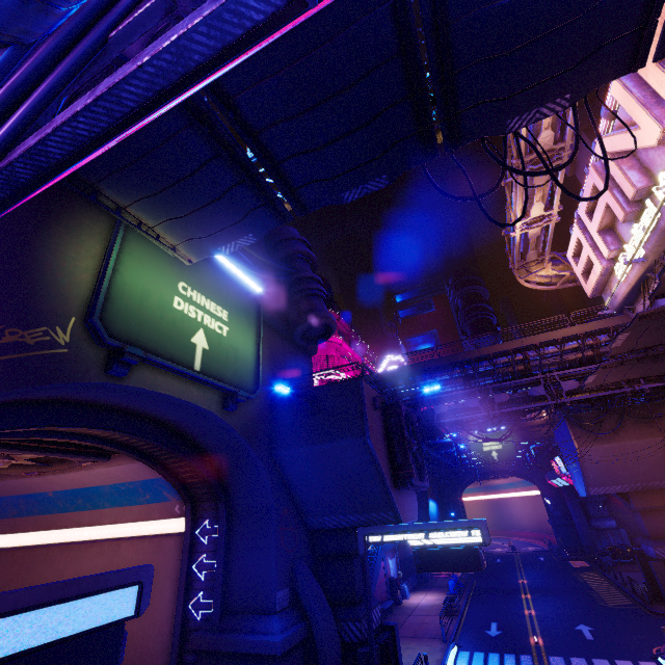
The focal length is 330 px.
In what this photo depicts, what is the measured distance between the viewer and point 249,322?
16219mm

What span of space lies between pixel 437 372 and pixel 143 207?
26.6m

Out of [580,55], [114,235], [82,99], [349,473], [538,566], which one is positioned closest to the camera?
[82,99]

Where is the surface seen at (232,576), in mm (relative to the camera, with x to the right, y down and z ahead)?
(-4462, 10843, 14797)

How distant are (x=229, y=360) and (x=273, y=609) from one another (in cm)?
1031

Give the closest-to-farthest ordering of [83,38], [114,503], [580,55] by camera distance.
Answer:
[83,38] < [580,55] < [114,503]

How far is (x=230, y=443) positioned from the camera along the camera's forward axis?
14.8 meters

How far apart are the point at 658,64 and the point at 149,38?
14401 millimetres

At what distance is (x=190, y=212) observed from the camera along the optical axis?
9.40 m

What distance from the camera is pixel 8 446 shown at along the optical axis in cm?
1173

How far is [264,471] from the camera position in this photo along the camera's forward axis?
50.1 feet

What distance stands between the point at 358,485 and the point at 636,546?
5439cm

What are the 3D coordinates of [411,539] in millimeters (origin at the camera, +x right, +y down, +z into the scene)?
(3239, 8446, 13547)

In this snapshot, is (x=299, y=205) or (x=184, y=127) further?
(x=299, y=205)

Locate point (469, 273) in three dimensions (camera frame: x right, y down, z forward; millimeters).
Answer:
(29125, -12514, 70875)

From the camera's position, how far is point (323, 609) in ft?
47.1

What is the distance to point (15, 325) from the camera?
26.4 feet

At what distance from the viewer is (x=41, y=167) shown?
2.82 meters

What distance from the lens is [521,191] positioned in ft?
64.5

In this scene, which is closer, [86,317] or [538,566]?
[86,317]

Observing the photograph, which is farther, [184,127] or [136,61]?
[184,127]

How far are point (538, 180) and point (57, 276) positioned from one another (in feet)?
75.4

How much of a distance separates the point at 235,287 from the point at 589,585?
42196 millimetres
